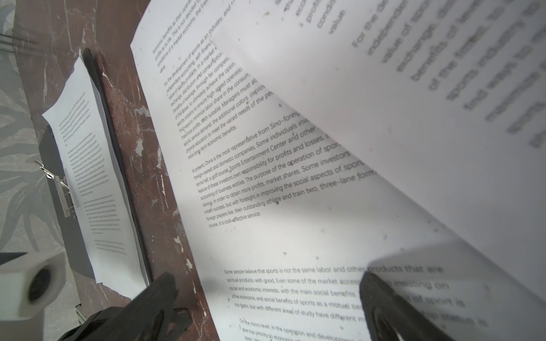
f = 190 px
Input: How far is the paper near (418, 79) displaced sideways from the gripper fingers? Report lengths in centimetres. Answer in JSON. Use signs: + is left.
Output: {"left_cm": -5.8}
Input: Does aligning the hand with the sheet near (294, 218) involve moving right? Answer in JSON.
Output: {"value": true}
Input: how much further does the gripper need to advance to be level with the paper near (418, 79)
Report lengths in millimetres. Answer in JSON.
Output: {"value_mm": 17}
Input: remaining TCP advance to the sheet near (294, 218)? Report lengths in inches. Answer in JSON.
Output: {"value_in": 1.0}
